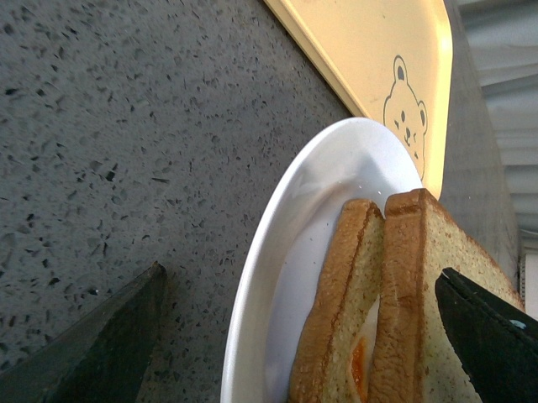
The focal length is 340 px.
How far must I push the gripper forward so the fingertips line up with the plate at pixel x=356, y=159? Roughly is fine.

7 cm

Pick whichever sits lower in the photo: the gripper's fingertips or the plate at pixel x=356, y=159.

the gripper's fingertips

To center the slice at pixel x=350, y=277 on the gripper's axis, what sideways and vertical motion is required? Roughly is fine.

right: 3 cm; down: 4 cm

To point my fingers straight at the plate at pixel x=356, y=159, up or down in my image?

up

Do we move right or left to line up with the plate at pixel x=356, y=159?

right

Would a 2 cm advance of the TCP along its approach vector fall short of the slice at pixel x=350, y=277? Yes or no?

yes

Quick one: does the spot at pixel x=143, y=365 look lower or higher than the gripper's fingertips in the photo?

lower

